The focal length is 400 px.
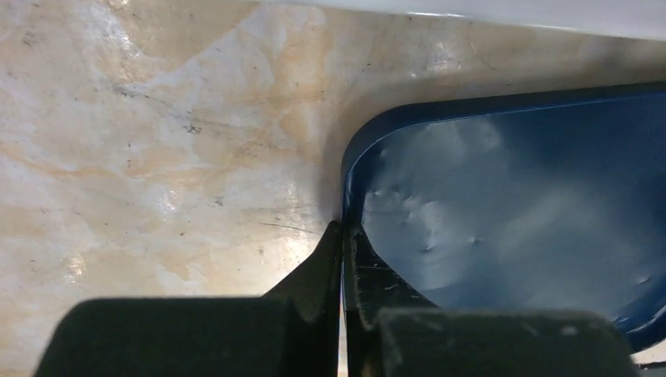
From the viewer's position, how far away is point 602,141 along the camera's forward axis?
0.132 metres

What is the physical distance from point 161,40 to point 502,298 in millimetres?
181

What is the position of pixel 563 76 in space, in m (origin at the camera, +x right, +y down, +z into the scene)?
(0.069, -0.034, 0.115)

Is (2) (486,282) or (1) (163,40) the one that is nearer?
(1) (163,40)

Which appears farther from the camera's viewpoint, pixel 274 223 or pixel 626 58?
pixel 274 223

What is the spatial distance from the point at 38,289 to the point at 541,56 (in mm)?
197

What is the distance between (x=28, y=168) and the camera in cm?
12.0

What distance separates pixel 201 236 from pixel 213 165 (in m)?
0.034

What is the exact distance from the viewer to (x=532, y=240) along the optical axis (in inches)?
6.47

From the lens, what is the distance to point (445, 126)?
0.401 feet

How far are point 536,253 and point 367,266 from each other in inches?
4.29

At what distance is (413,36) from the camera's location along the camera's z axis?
0.335 feet

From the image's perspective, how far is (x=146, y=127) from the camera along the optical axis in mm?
114

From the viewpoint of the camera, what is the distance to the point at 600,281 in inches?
7.55

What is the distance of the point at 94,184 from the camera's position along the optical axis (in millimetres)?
126

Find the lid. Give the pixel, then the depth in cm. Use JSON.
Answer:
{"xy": [544, 198], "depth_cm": 14.8}

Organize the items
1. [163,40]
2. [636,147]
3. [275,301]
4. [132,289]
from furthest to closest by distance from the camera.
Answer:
[132,289] → [636,147] → [163,40] → [275,301]

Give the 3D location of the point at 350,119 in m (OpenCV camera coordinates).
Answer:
(0.005, -0.021, 0.119)
